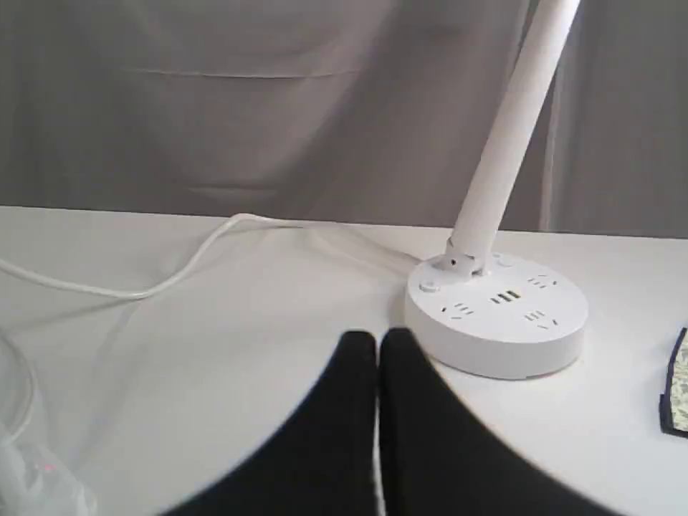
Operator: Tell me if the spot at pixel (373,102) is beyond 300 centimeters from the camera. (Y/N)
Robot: N.
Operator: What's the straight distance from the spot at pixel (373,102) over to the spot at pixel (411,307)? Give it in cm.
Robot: About 95.2 centimeters.
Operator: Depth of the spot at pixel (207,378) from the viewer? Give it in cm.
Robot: About 45.8 centimeters.
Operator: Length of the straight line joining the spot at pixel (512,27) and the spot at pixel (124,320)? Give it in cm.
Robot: About 107.1 centimeters.
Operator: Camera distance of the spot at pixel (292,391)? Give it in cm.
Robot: About 44.8 centimeters.
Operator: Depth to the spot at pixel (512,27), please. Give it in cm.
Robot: About 129.8 centimeters.
